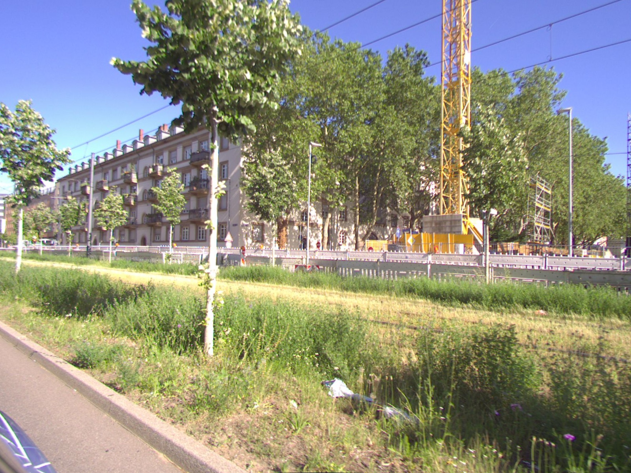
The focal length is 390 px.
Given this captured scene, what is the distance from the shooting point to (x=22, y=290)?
9.87 m

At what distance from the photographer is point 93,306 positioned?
9162 millimetres

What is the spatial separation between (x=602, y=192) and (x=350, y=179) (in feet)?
166

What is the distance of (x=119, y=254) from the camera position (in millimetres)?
32644

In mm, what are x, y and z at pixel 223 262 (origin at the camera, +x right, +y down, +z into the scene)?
(-5368, 1473, 23215)

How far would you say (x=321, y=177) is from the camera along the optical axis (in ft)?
118

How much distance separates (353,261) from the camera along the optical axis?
1650 cm

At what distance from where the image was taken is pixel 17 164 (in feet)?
40.1

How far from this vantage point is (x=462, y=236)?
3219 cm

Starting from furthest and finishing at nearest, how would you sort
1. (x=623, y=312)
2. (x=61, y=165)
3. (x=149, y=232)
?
(x=149, y=232) → (x=61, y=165) → (x=623, y=312)

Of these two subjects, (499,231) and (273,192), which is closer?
(273,192)

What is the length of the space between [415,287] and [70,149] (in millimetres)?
11057

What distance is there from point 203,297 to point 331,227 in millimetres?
38726

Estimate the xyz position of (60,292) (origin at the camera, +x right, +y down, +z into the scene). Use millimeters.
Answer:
(-5659, 1205, 8858)

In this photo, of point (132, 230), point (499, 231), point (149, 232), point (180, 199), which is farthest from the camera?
point (132, 230)

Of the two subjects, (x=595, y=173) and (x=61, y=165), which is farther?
(x=595, y=173)

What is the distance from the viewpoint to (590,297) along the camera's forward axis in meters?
9.07

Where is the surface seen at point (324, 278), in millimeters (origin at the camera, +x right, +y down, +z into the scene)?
(345, 1498, 14573)

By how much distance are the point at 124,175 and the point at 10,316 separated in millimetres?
56028

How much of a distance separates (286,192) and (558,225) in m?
64.6

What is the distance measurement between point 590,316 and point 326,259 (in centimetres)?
1316

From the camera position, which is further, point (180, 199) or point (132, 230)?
point (132, 230)

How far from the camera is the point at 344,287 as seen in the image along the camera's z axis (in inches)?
533
